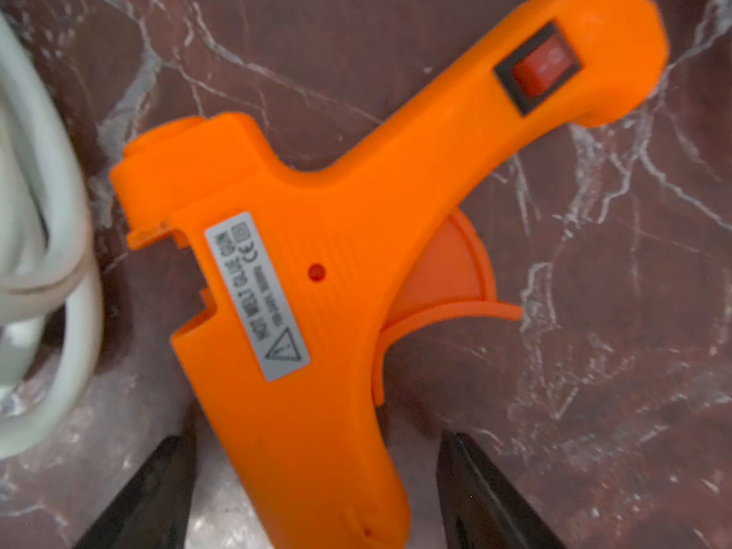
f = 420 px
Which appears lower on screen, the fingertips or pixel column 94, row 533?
pixel column 94, row 533
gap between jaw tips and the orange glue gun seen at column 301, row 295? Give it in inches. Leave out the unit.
1.6
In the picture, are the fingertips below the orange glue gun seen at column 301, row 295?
yes
